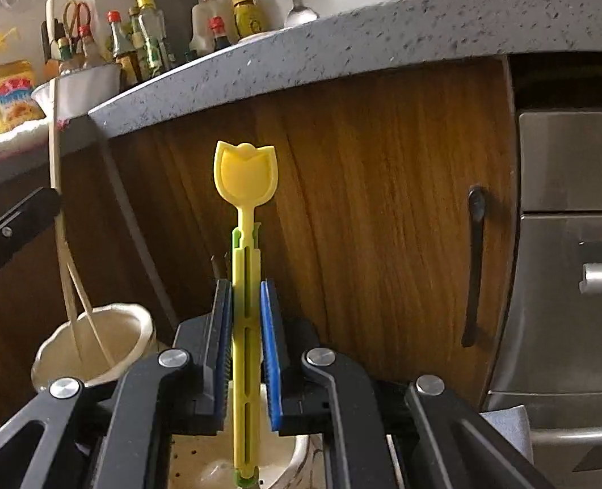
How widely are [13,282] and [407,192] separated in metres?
0.442

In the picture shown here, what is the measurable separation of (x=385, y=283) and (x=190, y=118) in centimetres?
25.4

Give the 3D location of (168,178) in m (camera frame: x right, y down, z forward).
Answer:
(-0.157, -0.078, 0.392)

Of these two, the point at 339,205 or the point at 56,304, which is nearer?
the point at 339,205

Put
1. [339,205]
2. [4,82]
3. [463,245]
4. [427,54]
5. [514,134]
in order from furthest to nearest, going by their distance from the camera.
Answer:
[4,82]
[339,205]
[463,245]
[514,134]
[427,54]

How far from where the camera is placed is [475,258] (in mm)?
250

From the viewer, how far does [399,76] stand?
22.7cm

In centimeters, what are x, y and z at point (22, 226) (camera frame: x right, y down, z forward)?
(-14.4, -0.6, 14.0)

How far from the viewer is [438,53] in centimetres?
18.2

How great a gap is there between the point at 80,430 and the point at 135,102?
1.136ft

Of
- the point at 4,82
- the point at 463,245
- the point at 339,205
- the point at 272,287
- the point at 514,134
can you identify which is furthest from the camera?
the point at 4,82

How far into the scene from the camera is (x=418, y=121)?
0.238 metres

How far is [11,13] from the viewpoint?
0.566 meters

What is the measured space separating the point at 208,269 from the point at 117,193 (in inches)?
6.95

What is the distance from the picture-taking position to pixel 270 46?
22.7 cm

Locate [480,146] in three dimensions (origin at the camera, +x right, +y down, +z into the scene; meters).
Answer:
(0.134, -0.066, 0.225)

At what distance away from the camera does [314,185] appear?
308mm

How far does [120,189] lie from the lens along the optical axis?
448 mm

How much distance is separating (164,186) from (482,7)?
383 millimetres

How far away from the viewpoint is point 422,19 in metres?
0.174

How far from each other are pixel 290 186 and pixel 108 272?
1.007ft

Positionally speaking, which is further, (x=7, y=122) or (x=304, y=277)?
(x=7, y=122)

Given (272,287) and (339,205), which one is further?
(339,205)
